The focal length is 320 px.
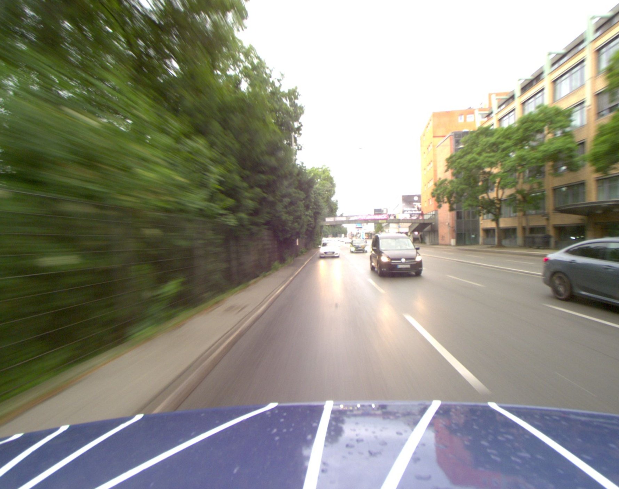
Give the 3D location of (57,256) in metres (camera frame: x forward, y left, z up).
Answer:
(4.66, 3.46, -0.17)

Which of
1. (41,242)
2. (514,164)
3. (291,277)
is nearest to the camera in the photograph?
(41,242)

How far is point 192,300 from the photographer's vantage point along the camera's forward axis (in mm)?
8495

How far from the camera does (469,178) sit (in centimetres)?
3543

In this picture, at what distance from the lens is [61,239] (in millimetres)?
4300

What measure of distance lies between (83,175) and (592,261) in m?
9.21

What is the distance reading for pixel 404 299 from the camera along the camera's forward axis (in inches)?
330

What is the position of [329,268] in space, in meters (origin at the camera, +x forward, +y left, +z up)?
(18.43, -1.23, -1.39)

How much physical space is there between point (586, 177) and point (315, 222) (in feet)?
89.6

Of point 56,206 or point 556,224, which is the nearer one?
point 56,206

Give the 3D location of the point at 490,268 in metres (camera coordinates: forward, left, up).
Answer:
(14.93, -8.93, -1.17)

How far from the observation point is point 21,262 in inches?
162

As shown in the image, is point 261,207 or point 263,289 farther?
point 261,207

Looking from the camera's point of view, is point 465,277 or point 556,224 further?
point 556,224

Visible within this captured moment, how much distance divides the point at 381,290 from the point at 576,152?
27466 mm

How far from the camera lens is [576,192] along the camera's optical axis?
3151 cm

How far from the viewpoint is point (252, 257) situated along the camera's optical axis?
38.9ft

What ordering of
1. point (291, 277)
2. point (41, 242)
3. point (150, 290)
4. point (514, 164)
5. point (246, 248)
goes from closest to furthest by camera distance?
1. point (41, 242)
2. point (150, 290)
3. point (246, 248)
4. point (291, 277)
5. point (514, 164)

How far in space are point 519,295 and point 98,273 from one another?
9.29 metres

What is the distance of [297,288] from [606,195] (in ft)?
110

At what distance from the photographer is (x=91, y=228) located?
4489mm

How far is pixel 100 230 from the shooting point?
488cm

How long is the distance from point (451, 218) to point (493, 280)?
4661 centimetres
